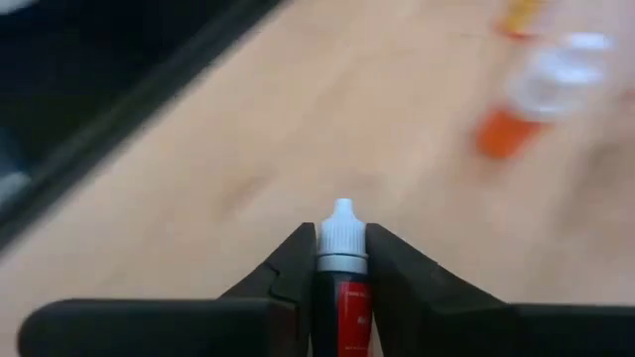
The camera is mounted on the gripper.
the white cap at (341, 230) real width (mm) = 13
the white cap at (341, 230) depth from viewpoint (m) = 0.094
